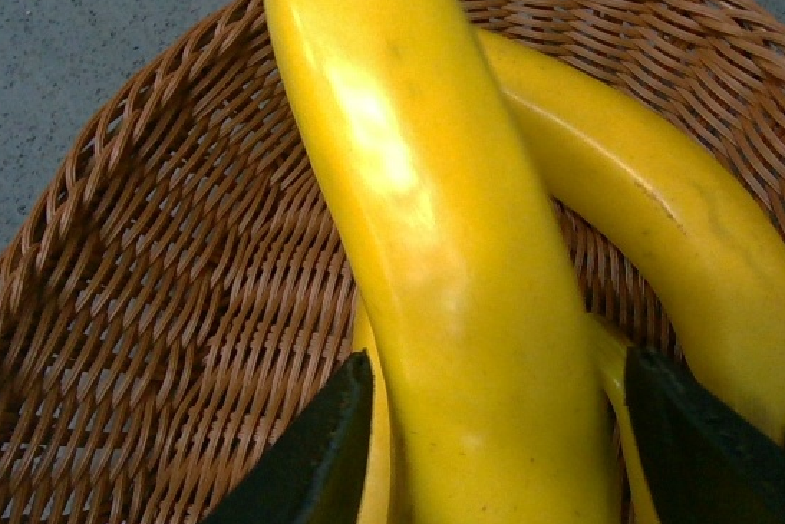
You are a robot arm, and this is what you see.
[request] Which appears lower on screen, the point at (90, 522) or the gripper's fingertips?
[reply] the point at (90, 522)
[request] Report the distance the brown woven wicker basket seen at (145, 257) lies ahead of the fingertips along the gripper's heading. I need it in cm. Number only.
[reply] 8.6
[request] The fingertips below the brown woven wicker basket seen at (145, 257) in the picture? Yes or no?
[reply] yes
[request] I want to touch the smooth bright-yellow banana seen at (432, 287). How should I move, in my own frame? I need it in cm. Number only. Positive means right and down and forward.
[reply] -0.8, -1.8, -0.2
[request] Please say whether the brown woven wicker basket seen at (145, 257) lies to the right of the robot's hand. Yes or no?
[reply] no
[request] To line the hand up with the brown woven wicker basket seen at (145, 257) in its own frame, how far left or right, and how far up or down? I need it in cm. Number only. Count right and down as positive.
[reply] -10.5, 3.3
